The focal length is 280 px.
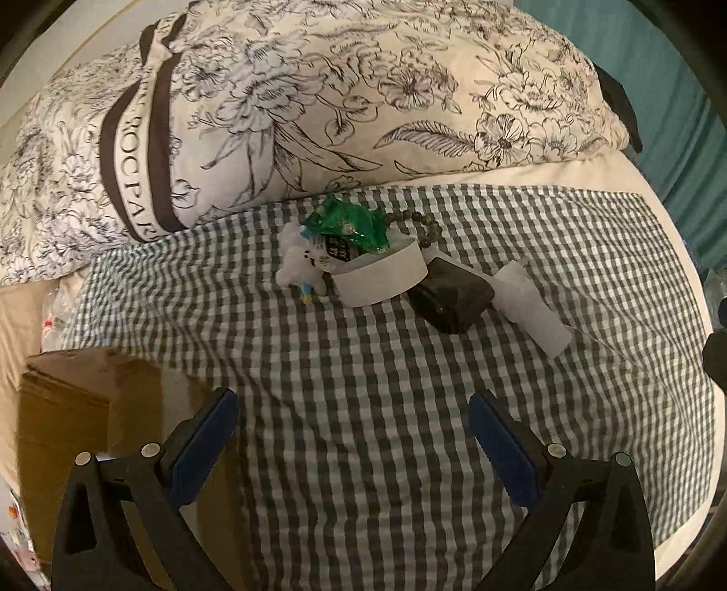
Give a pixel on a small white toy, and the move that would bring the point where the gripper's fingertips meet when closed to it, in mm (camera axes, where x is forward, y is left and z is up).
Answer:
[300,268], offset (124, 49, 74)

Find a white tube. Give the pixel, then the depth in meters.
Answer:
(532, 314), 0.215 meters

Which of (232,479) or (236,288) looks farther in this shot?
(236,288)

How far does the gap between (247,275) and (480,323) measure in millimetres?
245

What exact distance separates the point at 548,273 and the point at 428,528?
0.284 metres

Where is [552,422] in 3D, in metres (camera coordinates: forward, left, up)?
(0.196, -0.183, -0.102)

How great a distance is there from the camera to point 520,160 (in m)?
0.312

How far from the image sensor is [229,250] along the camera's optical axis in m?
0.308

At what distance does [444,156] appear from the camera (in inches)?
11.76

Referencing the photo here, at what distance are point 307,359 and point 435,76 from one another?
1.204 feet

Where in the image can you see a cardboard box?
[91, 409]

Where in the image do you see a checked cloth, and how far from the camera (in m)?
(409, 387), 0.230 m

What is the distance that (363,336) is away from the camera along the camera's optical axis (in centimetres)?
25.3

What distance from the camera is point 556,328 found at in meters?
0.208

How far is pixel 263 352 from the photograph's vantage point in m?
0.253

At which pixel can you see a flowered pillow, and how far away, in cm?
(318,105), 25.5 cm

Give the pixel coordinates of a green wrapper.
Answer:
[350, 225]

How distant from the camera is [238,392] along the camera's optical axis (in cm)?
24.1

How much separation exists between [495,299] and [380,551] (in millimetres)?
244

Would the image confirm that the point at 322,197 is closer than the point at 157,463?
No

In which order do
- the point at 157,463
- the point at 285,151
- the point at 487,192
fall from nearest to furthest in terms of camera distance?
the point at 157,463
the point at 285,151
the point at 487,192

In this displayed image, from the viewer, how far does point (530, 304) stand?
21.5cm

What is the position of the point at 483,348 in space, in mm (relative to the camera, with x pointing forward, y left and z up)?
(236, -119, -34)
